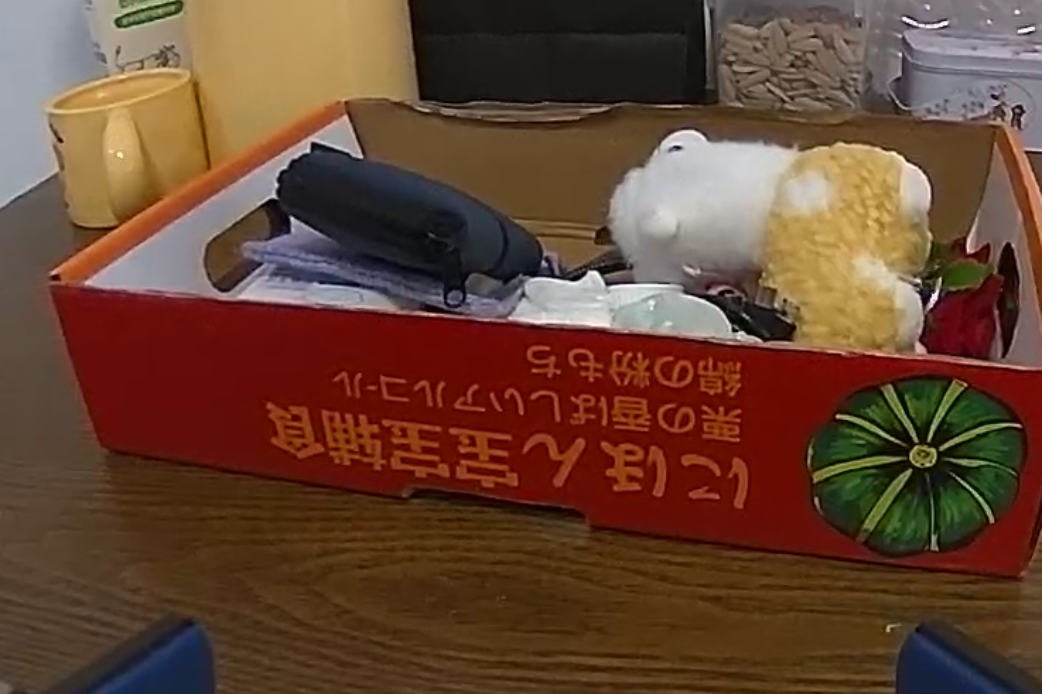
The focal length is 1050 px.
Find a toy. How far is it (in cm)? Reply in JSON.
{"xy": [827, 225], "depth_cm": 35.1}
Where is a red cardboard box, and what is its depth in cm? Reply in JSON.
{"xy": [922, 461], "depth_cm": 27.1}
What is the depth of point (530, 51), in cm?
69.6
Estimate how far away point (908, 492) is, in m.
0.277
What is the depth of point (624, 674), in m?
0.267
